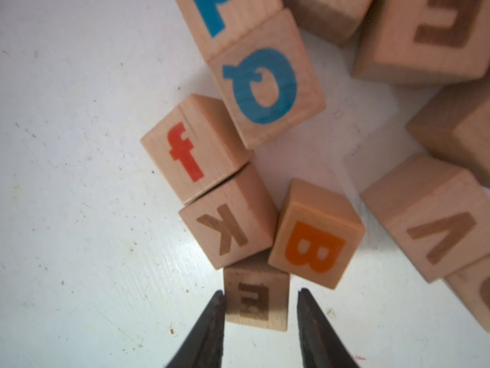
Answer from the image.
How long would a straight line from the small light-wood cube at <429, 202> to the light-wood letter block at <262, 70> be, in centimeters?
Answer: approx. 6.9 centimeters
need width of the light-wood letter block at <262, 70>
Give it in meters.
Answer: approx. 0.030 meters
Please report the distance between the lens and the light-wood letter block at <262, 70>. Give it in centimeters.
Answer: approx. 6.7 centimeters
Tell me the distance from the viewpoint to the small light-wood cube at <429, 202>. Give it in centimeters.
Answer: approx. 7.0 centimeters
